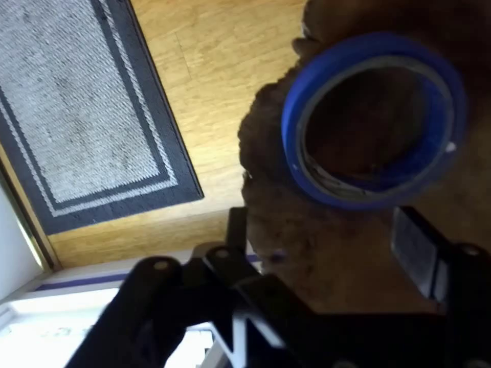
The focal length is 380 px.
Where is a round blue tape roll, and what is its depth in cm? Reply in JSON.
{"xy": [382, 47], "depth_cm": 17.5}
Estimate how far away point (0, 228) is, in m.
1.510
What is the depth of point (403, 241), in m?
0.154
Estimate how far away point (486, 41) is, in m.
0.191
